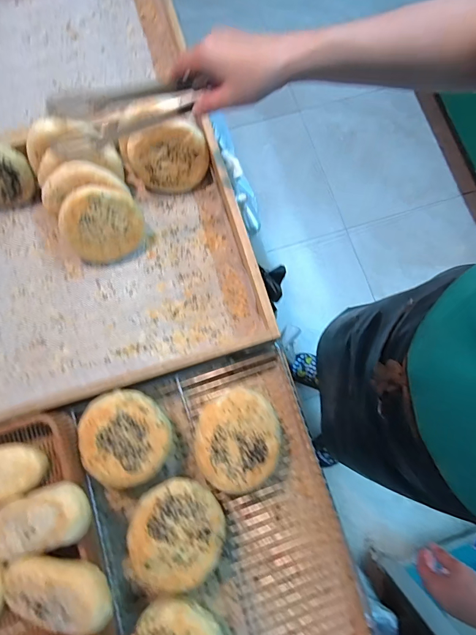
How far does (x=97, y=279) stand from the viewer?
56.5 centimetres

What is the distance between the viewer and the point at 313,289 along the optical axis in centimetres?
140.0

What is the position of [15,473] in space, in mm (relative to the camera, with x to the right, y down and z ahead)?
(-272, 190, 442)

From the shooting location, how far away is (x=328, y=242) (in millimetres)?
1430

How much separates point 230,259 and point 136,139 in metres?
0.224

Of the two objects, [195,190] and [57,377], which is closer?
[57,377]

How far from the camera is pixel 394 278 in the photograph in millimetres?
1358

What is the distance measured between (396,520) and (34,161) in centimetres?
147.7

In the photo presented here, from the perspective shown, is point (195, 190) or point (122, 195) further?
point (195, 190)

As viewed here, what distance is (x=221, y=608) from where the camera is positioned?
48.8 cm

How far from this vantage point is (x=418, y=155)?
1.590 meters

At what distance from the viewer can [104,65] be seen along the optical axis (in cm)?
64.7

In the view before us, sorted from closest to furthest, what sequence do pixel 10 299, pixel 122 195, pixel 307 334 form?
1. pixel 122 195
2. pixel 10 299
3. pixel 307 334

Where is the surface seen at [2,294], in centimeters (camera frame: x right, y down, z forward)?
(-37.4, -3.7, 56.8)

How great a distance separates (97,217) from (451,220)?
4.863ft

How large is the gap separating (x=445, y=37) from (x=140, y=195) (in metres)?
0.464

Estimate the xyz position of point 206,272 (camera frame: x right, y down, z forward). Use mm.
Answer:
(-51, -73, 562)

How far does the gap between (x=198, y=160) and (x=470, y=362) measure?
1.531 ft

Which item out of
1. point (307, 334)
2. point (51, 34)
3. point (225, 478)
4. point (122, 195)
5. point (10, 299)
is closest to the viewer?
point (225, 478)

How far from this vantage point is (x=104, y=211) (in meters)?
0.499

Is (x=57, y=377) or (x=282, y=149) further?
(x=282, y=149)

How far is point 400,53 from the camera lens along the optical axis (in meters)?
0.317

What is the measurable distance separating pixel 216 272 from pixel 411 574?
1121 millimetres
